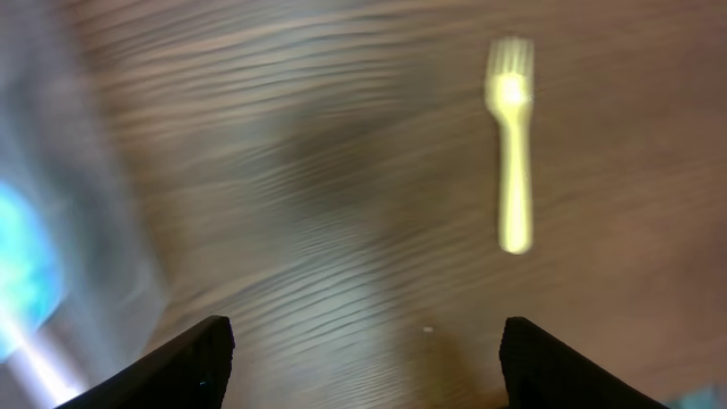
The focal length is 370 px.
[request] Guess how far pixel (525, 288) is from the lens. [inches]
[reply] 12.4 in
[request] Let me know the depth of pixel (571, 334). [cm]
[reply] 33.5 cm
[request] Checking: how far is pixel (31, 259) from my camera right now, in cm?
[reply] 24.7 cm
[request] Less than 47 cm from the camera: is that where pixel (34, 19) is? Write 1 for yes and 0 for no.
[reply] 1
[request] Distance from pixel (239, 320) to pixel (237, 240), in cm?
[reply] 6.7 cm
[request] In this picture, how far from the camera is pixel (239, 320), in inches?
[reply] 11.3 in
